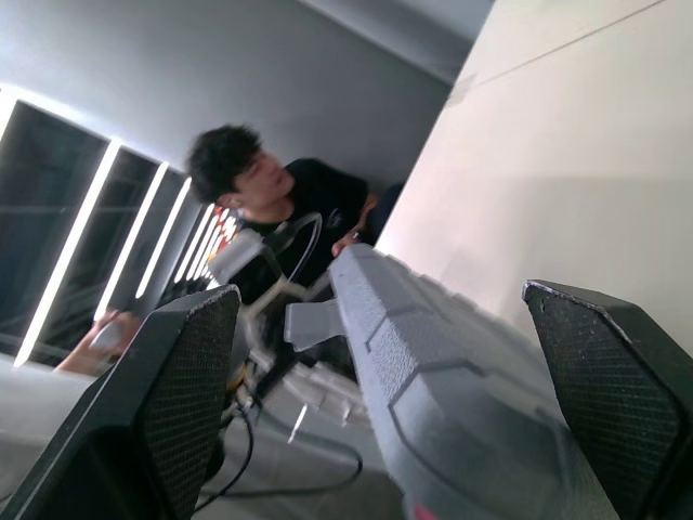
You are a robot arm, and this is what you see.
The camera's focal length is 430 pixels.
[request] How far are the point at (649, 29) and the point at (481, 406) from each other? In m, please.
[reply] 0.34
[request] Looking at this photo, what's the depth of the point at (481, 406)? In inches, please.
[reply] 3
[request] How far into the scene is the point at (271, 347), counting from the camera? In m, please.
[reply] 0.32
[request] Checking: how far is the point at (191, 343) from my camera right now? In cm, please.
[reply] 7
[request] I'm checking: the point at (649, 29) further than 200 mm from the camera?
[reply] Yes
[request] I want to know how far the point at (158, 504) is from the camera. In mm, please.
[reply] 63
